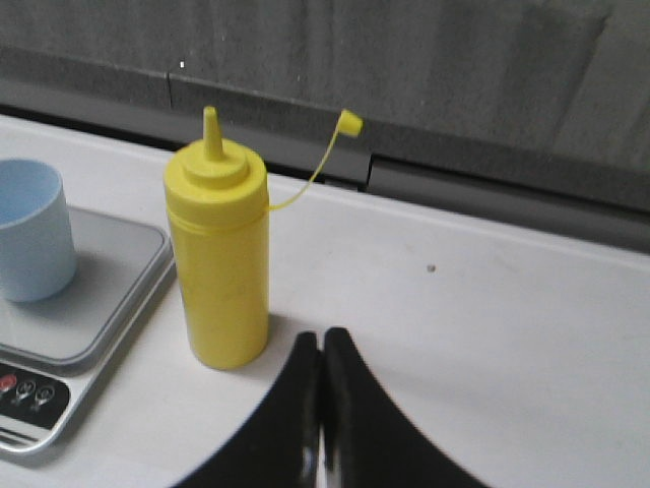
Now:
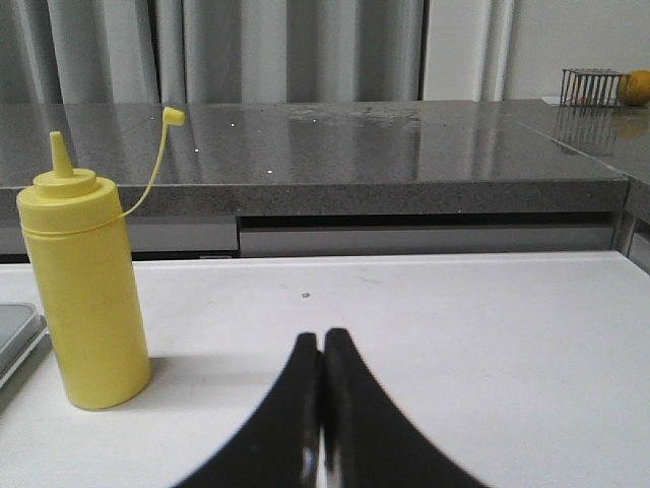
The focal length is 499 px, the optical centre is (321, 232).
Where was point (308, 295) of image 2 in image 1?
[434, 269]
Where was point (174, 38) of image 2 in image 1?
out of view
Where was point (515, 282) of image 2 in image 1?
out of view
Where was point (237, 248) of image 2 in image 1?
[365, 181]
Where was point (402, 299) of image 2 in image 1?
[540, 302]
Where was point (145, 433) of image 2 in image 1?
hidden
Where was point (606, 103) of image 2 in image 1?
out of view
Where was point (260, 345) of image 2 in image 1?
[376, 326]
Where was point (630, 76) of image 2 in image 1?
out of view
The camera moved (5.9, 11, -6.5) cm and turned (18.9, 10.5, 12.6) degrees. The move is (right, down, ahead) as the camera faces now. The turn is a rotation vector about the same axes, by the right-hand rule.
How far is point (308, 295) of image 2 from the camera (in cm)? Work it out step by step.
Same point in image 1: (434, 269)
Lens distortion: small
With the camera's turn undone = (434, 269) rotated by (-18.9, -10.5, -12.6) degrees = (370, 423)
Parallax in y = 423 - 295 = 128 px
Pixels from centre = 423 - 232 = 191 px
Depth = (focal length * move down - pixels from centre * move ahead) / parallax = (499 * 11 - 191 * (-6.5)) / 128 = (5489 - (-1241.5)) / 128 = 6730.5 / 128 = 52.6 cm
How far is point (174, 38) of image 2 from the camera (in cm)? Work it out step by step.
Same point in image 1: out of view, so can't triangulate
Depth ≈ 108.9 cm
